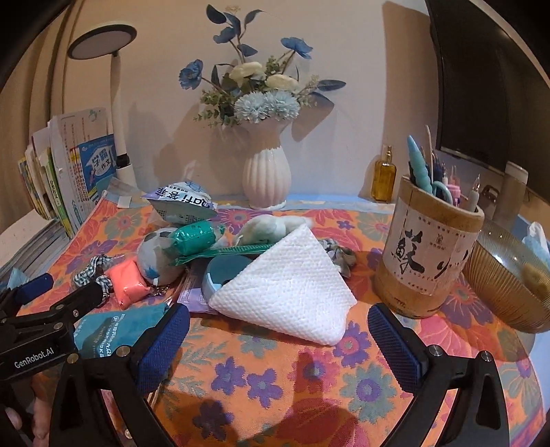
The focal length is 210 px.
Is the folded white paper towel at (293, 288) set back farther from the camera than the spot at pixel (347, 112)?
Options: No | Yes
No
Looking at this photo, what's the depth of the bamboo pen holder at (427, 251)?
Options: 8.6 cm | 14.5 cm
14.5 cm
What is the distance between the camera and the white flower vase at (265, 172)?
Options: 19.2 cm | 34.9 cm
34.9 cm
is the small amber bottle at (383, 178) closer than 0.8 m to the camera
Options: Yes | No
Yes
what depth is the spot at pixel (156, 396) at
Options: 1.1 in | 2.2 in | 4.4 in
4.4 in
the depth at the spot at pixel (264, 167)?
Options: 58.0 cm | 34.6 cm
34.6 cm
